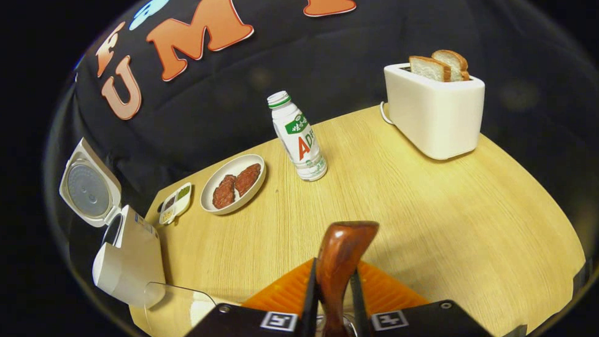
* **lens-to-point at x=305, y=232 distance (cm):** 29.4
* **the point at x=453, y=149 depth from viewpoint (cm):** 25.0
* **the point at x=199, y=147 observed depth (cm):** 70.4
* **the point at x=310, y=229 camera distance (cm):** 29.5
* **the point at x=421, y=218/the point at x=180, y=209 farther from lens:** point at x=180, y=209
* **the point at x=342, y=157 z distance from camera (cm):** 41.3
* **point-to-point distance the point at x=305, y=232–the point at x=421, y=218 (cm):** 18.2
